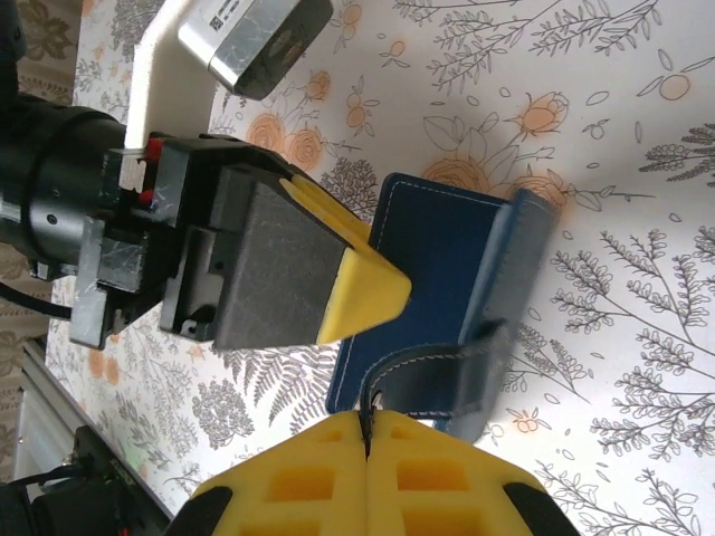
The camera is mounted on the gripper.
How much further from the camera does pixel (287, 430) appear to be than pixel (68, 179)? I need it in metres. Answer in JSON. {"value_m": 0.147}
Find the depth of pixel (212, 315). I need it in metres. Answer in JSON. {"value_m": 0.155}
How far away does pixel (626, 366) sit from the point where this was shot? I need it in metres. Answer in JSON. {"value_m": 0.171}
